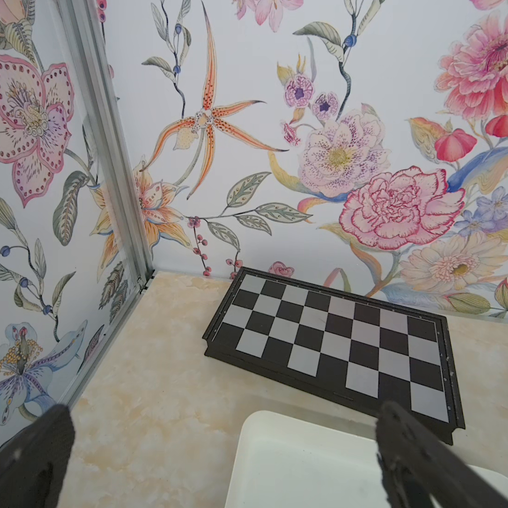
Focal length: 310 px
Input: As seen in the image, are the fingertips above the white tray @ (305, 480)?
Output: Yes.
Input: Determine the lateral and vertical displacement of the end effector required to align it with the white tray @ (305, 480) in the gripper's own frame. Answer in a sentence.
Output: To center the white tray @ (305, 480) on the tool axis, the gripper moves 84 mm to the right and 268 mm down.
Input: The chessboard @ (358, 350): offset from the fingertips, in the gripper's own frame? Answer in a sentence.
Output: In the gripper's frame, the offset from the fingertips to the chessboard @ (358, 350) is 174 mm to the right, 212 mm down and 246 mm forward.
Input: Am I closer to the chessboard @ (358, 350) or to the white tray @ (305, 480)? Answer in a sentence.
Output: Measured against the chessboard and the white tray, the gripper tips sit closer to the white tray.
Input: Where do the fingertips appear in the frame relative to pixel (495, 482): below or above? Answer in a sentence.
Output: The fingertips appear above pixel (495, 482) in the frame.
